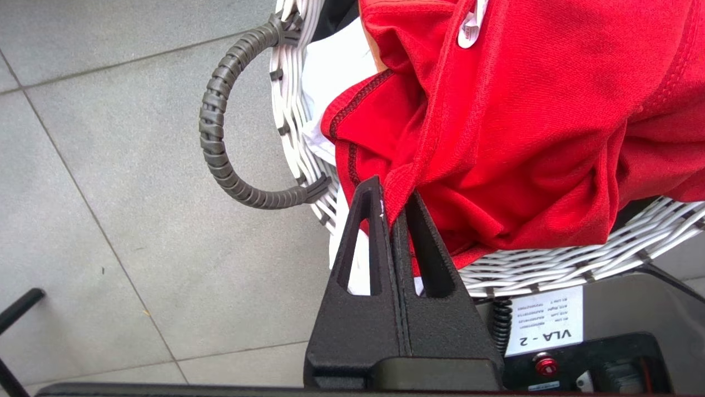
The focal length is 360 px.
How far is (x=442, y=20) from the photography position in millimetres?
179

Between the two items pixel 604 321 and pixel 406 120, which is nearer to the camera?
pixel 406 120

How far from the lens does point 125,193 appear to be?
25.30 inches

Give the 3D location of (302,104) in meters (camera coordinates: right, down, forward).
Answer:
(-0.039, -0.071, 0.277)

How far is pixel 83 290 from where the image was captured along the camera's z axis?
0.751 m

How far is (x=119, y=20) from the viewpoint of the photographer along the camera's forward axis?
0.526 meters

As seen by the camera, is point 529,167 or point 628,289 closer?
point 529,167

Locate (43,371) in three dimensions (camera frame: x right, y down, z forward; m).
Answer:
(-0.747, 0.416, 0.858)

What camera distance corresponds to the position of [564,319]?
1.405ft

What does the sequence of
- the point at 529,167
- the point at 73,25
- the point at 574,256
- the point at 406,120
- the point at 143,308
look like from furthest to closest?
1. the point at 143,308
2. the point at 73,25
3. the point at 574,256
4. the point at 406,120
5. the point at 529,167

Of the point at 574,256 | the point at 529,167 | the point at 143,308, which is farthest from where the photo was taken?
the point at 143,308

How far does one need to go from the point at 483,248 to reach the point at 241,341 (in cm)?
75.4

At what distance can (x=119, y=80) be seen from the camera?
22.09 inches

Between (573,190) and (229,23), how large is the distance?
1.748 ft

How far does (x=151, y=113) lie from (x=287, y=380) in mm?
643

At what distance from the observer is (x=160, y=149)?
24.00 inches

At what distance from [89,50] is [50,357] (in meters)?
0.736

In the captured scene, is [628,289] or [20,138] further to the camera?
[20,138]

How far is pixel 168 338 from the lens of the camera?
803 mm

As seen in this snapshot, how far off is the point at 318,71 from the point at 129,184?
1.742 feet

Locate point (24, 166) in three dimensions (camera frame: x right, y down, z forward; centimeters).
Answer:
(-56.3, -5.4, 61.5)

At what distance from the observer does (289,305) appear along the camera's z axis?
0.755 meters

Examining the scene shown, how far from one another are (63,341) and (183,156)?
583 millimetres
